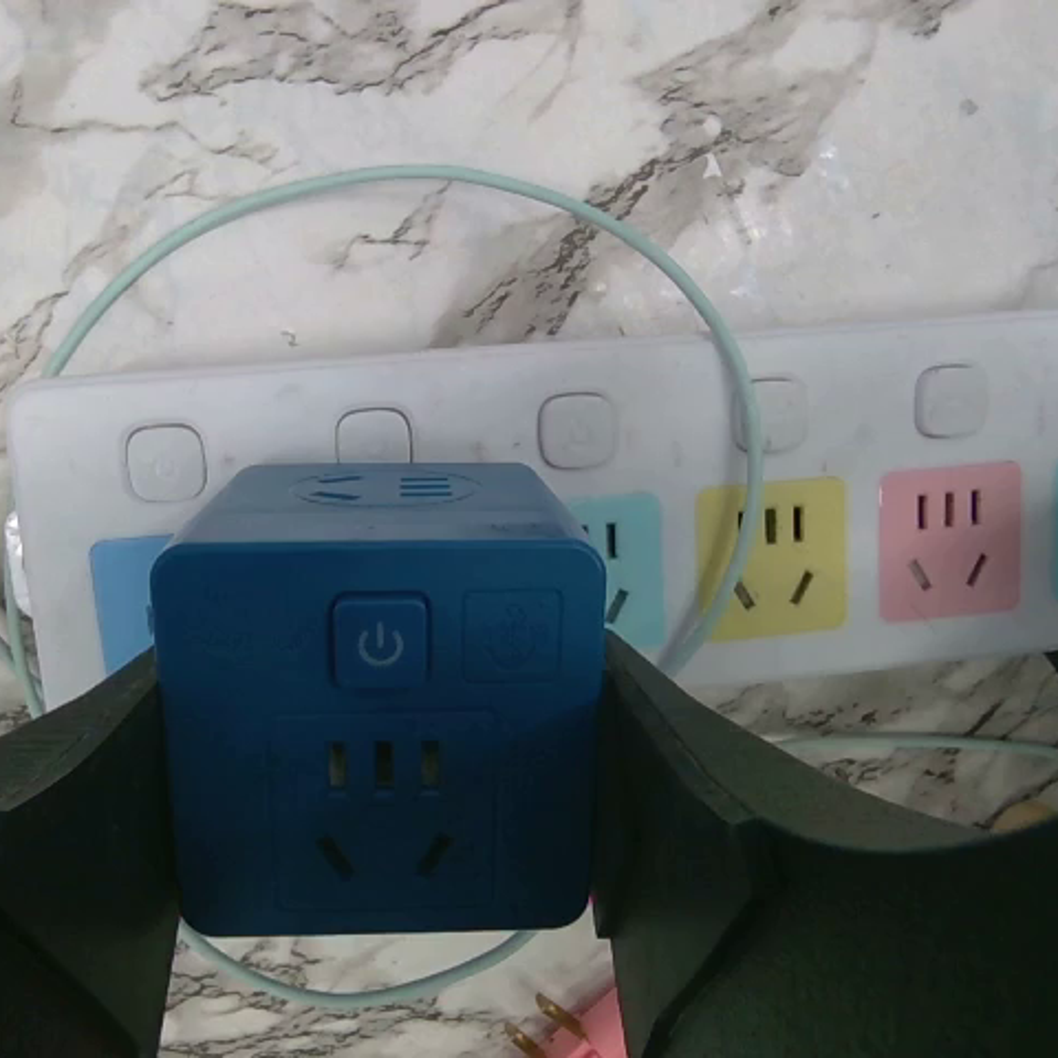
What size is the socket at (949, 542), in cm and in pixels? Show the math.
True span ≈ 3.4 cm
Edges: (949, 468), (949, 616)
Span in the image = 616 - 468 = 148 px
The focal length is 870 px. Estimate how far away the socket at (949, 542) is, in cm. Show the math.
Depth = focal length · true span / span in the image = 870 · 3.4 / 148 = 20.0 cm
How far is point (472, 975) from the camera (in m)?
0.236
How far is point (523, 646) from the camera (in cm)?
11.4
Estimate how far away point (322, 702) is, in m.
0.114
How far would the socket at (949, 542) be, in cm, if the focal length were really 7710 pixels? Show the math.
Depth = focal length · true span / span in the image = 7710 · 3.4 / 148 = 177.1 cm
